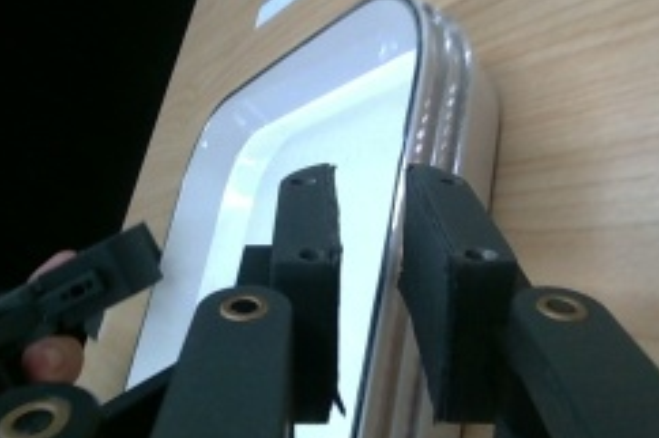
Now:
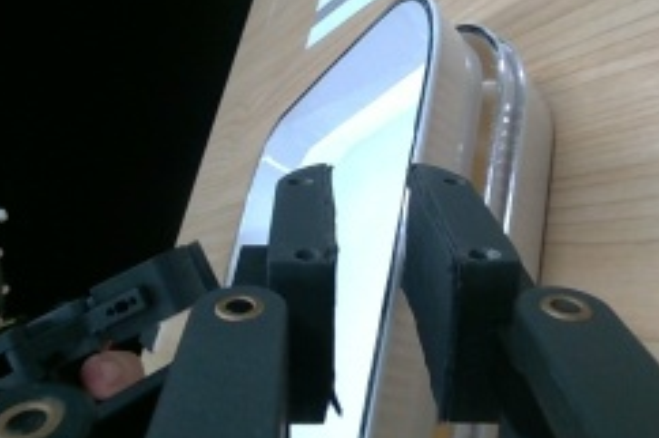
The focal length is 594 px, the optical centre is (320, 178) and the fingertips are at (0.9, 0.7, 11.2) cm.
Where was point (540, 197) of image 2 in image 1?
[485, 182]
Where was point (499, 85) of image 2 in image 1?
[445, 66]
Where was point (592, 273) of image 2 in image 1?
[535, 262]
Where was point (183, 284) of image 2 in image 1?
[135, 267]
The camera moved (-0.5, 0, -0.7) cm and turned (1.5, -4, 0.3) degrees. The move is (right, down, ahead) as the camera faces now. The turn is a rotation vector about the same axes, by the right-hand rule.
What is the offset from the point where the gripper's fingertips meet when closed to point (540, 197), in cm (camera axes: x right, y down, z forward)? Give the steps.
Match in image 1: (485, 182)
Lens distortion: small
Corrected for the turn = (485, 182) rotated by (-1.5, 4, -0.3) degrees = (531, 197)
Disparity in x = 531 - 540 = -9 px, too small to triangulate
Estimated depth ~ 13.7 cm
Right of the camera = (x - centre x) * depth / focal length = (540 - 320) * 13.7 / 594 = 5.1 cm
Down from the camera = (y - centre y) * depth / focal length = (197 - 178) * 13.7 / 594 = 0.4 cm
From the fingertips = (right, down, depth) - fingertips = (5.1, 0.4, 13.7) - (0.9, 0.7, 11.2) = (4.2, -0.3, 2.5) cm
Is that point where the fingertips would close? no
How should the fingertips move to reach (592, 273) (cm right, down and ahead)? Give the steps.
Match in image 1: (535, 262)
Lens distortion: small
Corrected for the turn = (535, 262) rotated by (-1.5, 4, -0.3) degrees = (585, 279)
Disparity in x = 585 - 592 = -7 px, too small to triangulate
Estimated depth ~ 12.7 cm
Right of the camera = (x - centre x) * depth / focal length = (592 - 320) * 12.7 / 594 = 5.8 cm
Down from the camera = (y - centre y) * depth / focal length = (273 - 178) * 12.7 / 594 = 2.0 cm
From the fingertips = (right, down, depth) - fingertips = (5.8, 2.0, 12.7) - (0.9, 0.7, 11.2) = (4.9, 1.3, 1.5) cm
Is that point where the fingertips would close? maybe
